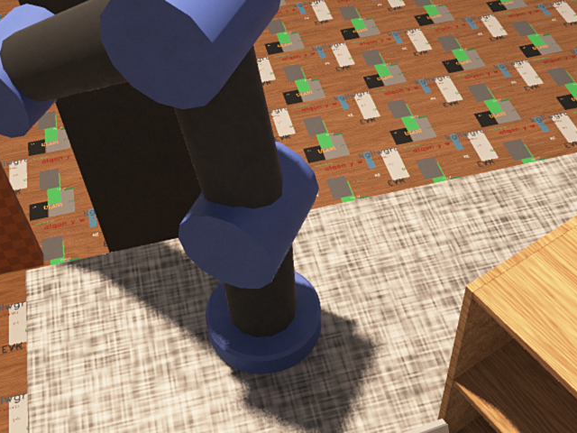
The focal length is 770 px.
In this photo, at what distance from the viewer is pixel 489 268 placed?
0.92 metres

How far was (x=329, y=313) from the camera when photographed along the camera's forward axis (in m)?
0.89

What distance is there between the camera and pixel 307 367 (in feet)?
2.76

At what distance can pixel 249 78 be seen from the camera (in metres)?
0.60

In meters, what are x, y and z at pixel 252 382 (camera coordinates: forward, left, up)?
(0.832, 0.039, -0.180)

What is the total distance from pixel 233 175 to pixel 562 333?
0.937 ft

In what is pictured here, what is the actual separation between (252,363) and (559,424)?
0.32 m

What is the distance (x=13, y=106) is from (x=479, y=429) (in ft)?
1.89

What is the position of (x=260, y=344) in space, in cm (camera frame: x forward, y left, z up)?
(82.2, 3.0, -13.7)

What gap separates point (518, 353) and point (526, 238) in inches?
11.43

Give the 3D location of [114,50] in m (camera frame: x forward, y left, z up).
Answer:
(0.561, 0.128, 0.121)

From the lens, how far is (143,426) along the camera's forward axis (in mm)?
804

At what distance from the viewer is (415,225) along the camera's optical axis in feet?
3.17

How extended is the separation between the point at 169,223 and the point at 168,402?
4.195 ft

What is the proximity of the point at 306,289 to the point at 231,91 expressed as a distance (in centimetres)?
33.6

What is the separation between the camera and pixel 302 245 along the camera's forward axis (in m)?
0.95

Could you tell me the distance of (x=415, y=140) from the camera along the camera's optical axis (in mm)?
2368

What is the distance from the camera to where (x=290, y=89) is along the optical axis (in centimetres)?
255.7
